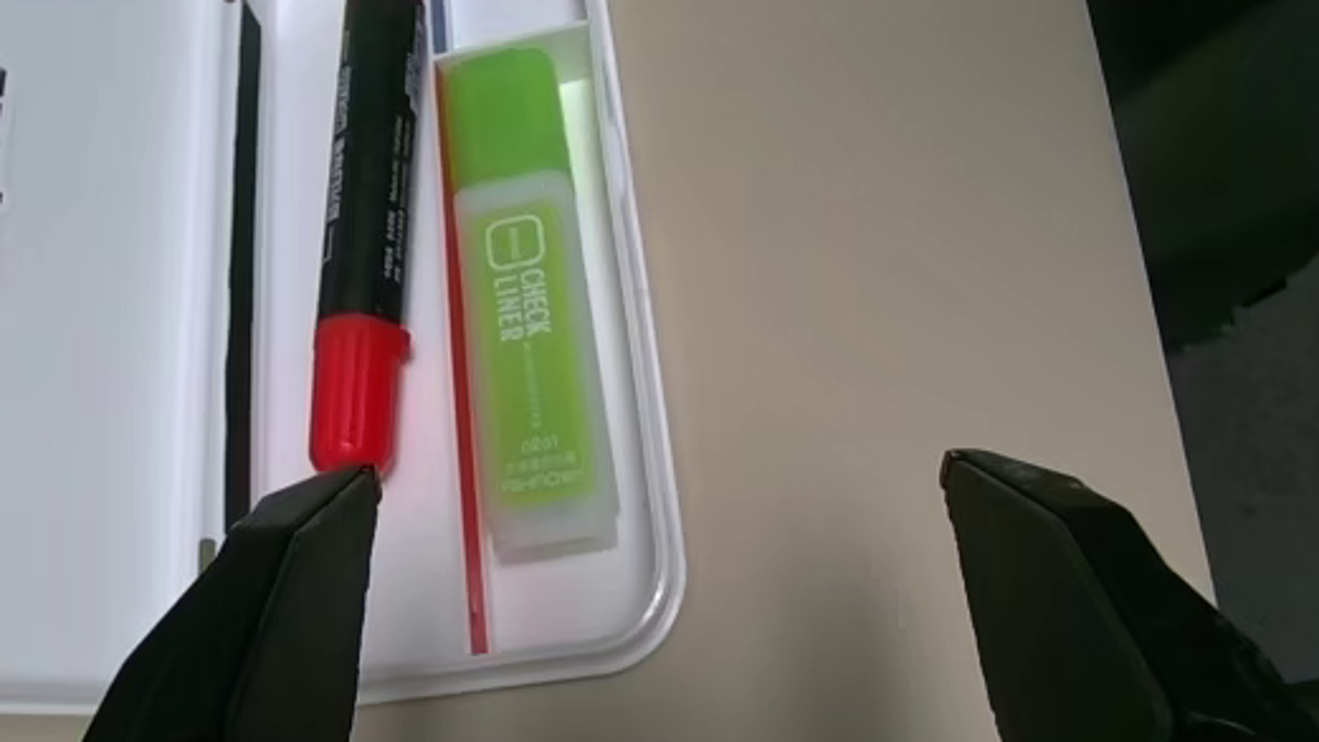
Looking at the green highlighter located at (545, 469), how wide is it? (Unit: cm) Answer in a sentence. The green highlighter located at (545, 469) has a width of 2.4 cm.
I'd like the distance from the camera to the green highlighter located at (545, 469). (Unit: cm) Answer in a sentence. The depth of the green highlighter located at (545, 469) is 18.5 cm.
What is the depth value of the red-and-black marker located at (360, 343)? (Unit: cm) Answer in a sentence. The range from the camera to the red-and-black marker located at (360, 343) is 20.2 cm.
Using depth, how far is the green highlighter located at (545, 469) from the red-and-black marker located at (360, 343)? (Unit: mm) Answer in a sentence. The straight-line distance between the green highlighter located at (545, 469) and the red-and-black marker located at (360, 343) is 49 mm.
